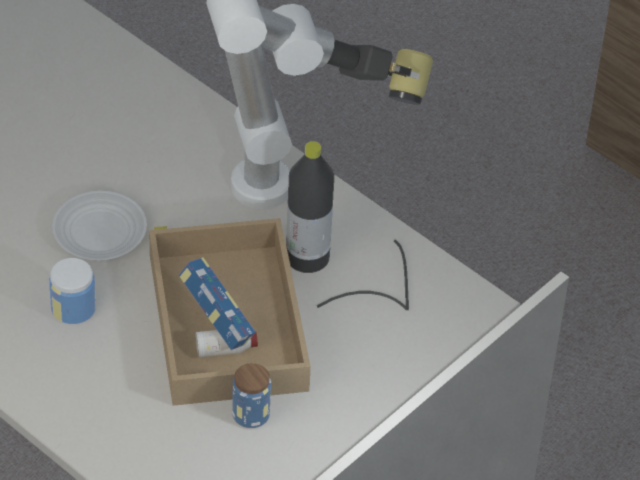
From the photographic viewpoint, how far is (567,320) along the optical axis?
584.8 cm

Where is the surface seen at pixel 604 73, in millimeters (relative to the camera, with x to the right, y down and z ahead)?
(712, -417, 6039)

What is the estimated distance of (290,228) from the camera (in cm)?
469.6

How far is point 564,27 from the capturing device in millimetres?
6549

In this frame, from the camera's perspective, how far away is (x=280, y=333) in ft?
15.265

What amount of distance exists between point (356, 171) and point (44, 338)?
66.60 inches

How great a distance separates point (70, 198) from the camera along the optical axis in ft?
15.992

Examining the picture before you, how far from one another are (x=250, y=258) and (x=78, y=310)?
37.5 centimetres

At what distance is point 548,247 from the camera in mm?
6006

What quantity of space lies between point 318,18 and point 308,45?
1.944 meters

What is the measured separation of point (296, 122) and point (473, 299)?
1.632m

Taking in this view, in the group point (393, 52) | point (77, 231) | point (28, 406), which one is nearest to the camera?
point (28, 406)

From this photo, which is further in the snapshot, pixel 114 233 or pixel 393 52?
pixel 393 52

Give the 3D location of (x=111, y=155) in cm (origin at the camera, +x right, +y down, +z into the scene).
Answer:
(-42.8, -17.4, 495.9)

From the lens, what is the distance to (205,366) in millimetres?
4591

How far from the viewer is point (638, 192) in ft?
20.159

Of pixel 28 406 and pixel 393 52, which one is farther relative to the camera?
pixel 393 52
